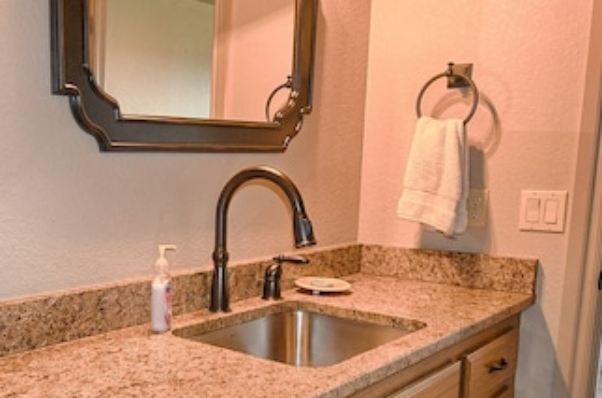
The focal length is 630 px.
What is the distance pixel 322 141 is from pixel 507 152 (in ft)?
1.77

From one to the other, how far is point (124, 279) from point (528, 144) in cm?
125

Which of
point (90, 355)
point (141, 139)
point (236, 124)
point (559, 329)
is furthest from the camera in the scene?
point (559, 329)

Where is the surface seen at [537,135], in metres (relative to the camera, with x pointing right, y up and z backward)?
(0.66, 0.18, -1.95)

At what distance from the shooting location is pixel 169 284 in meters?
1.31

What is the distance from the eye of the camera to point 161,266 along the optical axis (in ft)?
4.25

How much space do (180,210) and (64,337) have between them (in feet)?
1.39

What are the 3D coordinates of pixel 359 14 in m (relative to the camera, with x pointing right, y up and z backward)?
(0.18, 0.59, -2.12)

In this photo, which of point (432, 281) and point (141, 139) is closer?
point (141, 139)

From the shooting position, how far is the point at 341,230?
2.10 m

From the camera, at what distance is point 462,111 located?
2057 millimetres

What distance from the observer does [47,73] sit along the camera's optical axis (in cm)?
117

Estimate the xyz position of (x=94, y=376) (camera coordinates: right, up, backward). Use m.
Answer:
(-0.35, -0.30, -1.01)

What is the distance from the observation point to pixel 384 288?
1.92 metres

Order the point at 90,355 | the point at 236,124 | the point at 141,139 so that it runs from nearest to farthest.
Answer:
the point at 90,355 → the point at 141,139 → the point at 236,124

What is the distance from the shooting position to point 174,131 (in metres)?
1.45

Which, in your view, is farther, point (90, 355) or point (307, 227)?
point (307, 227)

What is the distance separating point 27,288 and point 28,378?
221 mm

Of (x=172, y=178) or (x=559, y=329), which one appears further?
(x=559, y=329)

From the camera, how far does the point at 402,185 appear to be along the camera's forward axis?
206 centimetres

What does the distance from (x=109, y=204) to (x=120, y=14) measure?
0.40 meters

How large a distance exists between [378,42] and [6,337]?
1.53m

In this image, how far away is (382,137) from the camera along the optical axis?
2155 mm
